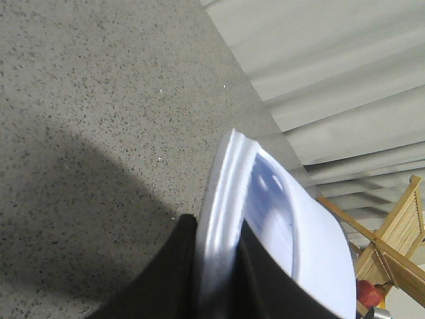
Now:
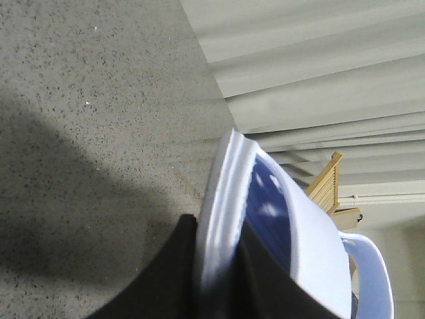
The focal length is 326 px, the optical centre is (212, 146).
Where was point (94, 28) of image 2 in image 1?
[160, 91]
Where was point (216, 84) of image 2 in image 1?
[272, 120]
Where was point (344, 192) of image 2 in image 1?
out of view
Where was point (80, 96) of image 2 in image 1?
[153, 153]
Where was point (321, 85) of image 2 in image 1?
[385, 107]
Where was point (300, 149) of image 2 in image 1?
[372, 175]
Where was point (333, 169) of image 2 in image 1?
[413, 193]
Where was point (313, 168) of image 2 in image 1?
[390, 194]
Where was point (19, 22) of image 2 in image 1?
[101, 99]
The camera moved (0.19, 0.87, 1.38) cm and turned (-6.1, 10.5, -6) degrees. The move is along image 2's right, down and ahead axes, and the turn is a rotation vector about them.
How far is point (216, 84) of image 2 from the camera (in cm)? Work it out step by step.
In image 1: (272, 120)
Lens distortion: small
Without the rotation = (272, 120) rotated by (6.1, -10.5, 6) degrees = (216, 89)
Disparity in y = 89 - 84 = 5 px, too small to triangulate
Estimated depth ≈ 74.8 cm
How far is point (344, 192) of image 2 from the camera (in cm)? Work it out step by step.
In image 1: out of view, so can't triangulate
Estimated depth ≈ 140.5 cm
